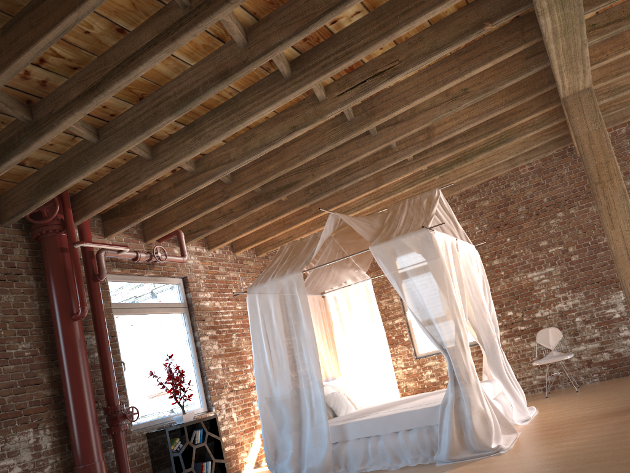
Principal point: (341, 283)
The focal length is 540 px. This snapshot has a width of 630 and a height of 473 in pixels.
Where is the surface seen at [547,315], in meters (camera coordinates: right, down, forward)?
(3.01, 0.47, 7.93)

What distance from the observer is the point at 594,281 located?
767 cm

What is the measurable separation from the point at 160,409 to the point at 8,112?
366 centimetres

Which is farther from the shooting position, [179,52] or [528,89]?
[528,89]

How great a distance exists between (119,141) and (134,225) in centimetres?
235

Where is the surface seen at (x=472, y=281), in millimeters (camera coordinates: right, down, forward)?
(1457, -26, 6074)

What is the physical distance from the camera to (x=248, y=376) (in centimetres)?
777

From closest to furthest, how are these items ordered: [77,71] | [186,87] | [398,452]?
[77,71] < [186,87] < [398,452]

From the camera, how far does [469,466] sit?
14.7ft

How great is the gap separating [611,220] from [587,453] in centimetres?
237

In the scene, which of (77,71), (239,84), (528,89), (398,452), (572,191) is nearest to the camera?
(77,71)

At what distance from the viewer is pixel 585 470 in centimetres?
358

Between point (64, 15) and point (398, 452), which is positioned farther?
point (398, 452)

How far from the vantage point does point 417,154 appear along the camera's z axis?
700 cm

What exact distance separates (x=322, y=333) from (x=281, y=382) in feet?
5.74

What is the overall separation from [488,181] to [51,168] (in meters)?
6.03

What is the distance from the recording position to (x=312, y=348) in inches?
220

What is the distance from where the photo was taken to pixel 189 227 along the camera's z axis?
718 centimetres

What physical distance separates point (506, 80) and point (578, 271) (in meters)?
3.49

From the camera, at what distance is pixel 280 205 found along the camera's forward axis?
7.24 m

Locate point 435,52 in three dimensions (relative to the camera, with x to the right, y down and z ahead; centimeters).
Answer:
(77, -190, 448)

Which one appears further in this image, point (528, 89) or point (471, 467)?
point (528, 89)

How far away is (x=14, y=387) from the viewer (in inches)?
191
